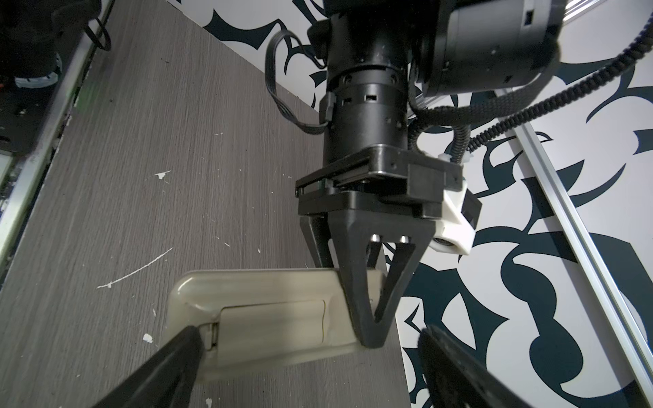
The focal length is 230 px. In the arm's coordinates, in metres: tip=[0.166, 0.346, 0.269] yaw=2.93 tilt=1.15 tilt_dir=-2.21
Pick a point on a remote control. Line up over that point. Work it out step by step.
Remote control: at (269, 318)
Where the gripper would land: (264, 338)
Error right in the image ≈ -0.001 m
Error up in the image ≈ 0.008 m
Image right, in the arm's axes = (cos(yaw), sin(yaw)) = (cos(2.93), sin(2.93)) = (-0.978, 0.210)
Image up, in the arm's axes = (-sin(yaw), cos(yaw)) = (-0.210, -0.978)
Move = error right × image right + error up × image up = -0.001 × (-0.978, 0.210) + 0.008 × (-0.210, -0.978) = (-0.001, -0.008) m
New position = tip + move = (0.166, 0.346) + (-0.001, -0.008) = (0.165, 0.338) m
Length of the move = √((-0.001)² + (-0.008)²) = 0.008 m
Already lined up (within 0.02 m)? 0.008 < 0.02, so yes
